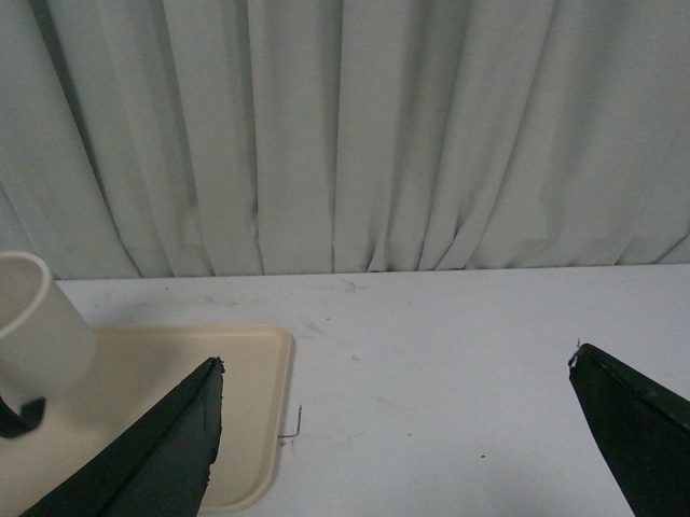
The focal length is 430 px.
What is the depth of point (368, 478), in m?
0.358
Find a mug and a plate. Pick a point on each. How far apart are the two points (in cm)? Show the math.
Mug: pixel (32, 335), depth: about 28.8 cm
Plate: pixel (253, 372), depth: about 46.1 cm
Offset in the image plane: about 13.2 cm
Depth offset = 46.1 - 28.8 = 17.3 cm
Straight-line distance = sqrt(offset in the image plane^2 + depth offset^2) = sqrt(13.2^2 + 17.3^2) = 21.8 cm
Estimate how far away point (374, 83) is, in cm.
44.0
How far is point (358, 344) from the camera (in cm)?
50.2
